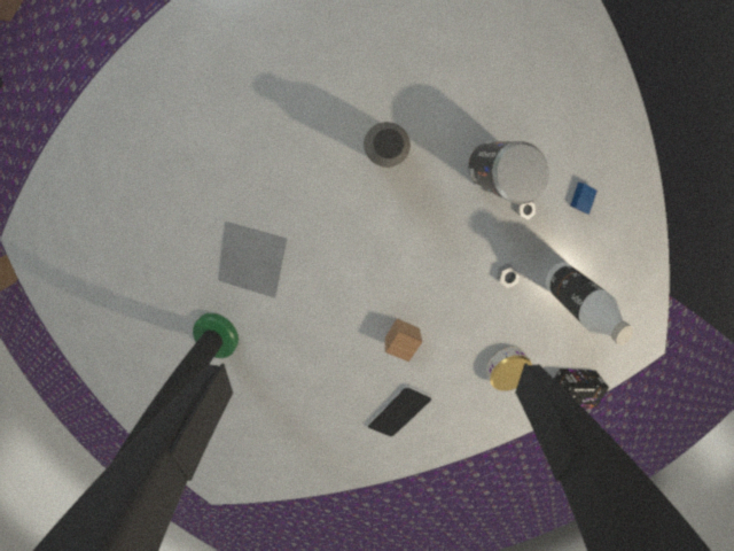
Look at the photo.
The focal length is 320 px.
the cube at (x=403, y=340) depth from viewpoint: 48.4 cm
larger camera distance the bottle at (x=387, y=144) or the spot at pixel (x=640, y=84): The spot at pixel (x=640, y=84)
